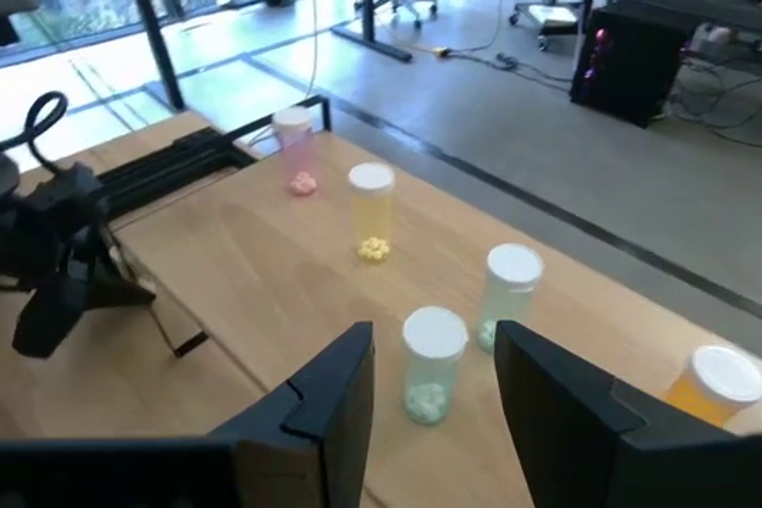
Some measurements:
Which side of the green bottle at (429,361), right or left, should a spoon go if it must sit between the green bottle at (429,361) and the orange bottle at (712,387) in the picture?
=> right
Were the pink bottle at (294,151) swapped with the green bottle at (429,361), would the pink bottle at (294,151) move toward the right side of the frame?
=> yes
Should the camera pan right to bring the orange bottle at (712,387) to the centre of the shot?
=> yes
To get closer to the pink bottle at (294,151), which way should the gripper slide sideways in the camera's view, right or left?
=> left
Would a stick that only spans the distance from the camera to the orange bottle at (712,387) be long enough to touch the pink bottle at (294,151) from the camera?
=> no
